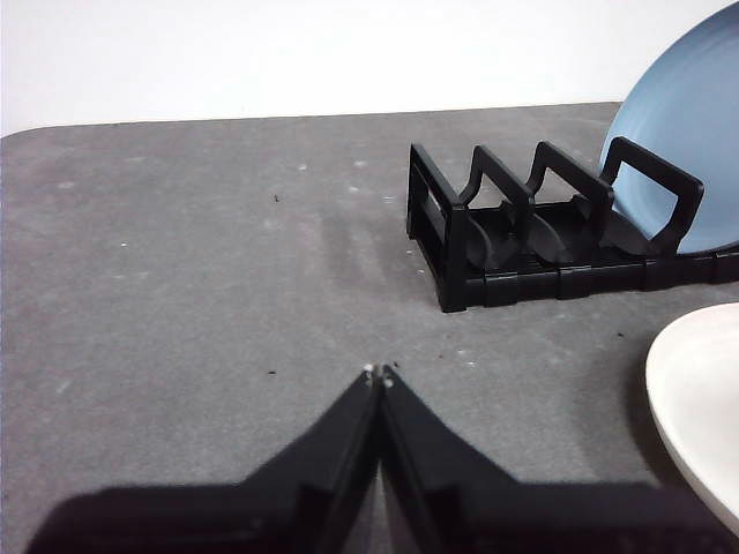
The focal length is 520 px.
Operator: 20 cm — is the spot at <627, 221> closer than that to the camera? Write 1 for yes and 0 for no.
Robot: 0
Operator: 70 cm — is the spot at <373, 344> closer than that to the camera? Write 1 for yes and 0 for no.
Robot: 1
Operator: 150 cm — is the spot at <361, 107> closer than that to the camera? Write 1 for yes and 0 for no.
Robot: 1
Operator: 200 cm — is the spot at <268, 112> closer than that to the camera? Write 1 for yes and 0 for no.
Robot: 1
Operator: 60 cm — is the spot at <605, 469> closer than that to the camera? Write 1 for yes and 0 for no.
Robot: 1
